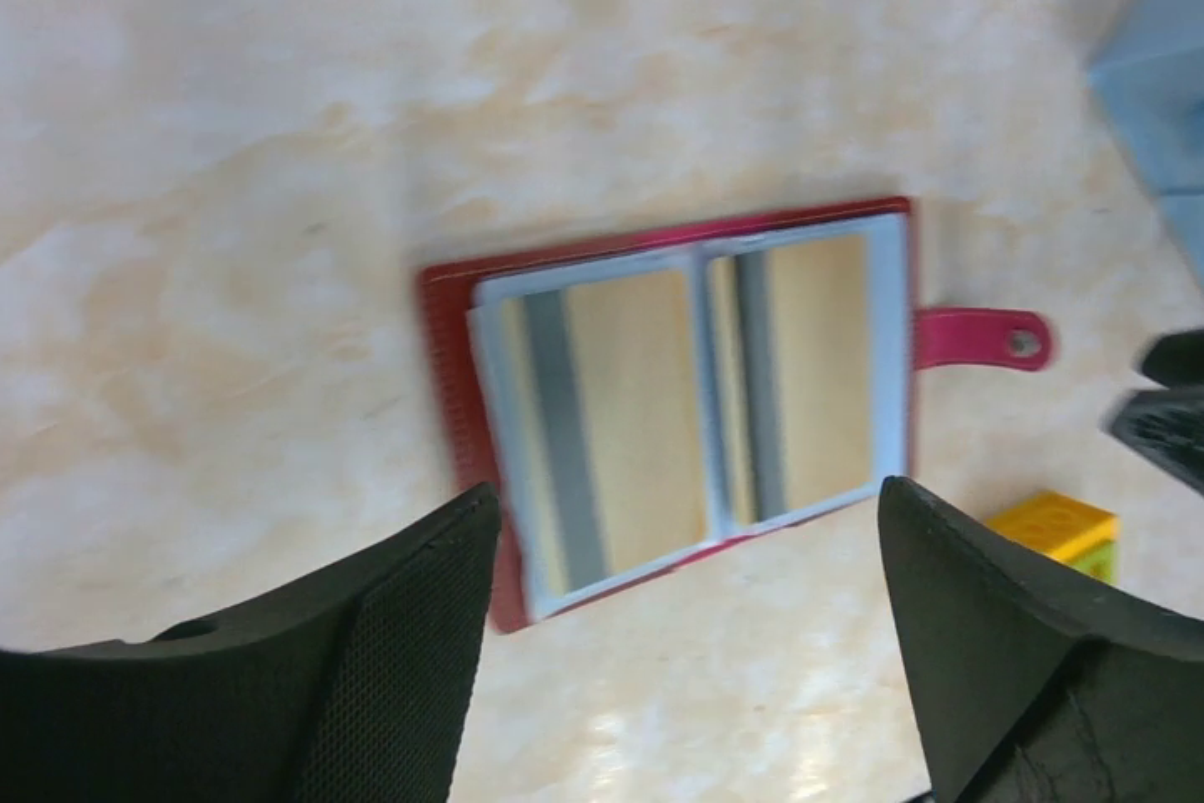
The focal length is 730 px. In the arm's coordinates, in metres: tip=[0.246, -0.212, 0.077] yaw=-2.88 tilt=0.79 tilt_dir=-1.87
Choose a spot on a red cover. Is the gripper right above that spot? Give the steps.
Red cover: at (965, 335)
Going straight down, the gripper lands at: (590, 428)
Gap right in the image ≈ 0.141 m
Gap up in the image ≈ 0.018 m
Image right, in the arm's axes = (cos(yaw), sin(yaw)) = (cos(-2.88), sin(-2.88)) = (-0.966, -0.259)
Image up, in the arm's axes = (-sin(yaw), cos(yaw)) = (0.259, -0.966)
Move = gap right * image right + gap up * image up = 0.141 * (-0.966, -0.259) + 0.018 * (0.259, -0.966) = (-0.132, -0.054) m
Target = tip + move = (0.246, -0.212) + (-0.132, -0.054) = (0.114, -0.266) m
Distance to move = sqrt((-0.132)^2 + (-0.054)^2) = 0.143 m
Lined up (within 0.02 m)? 0.143 >= 0.02, so no
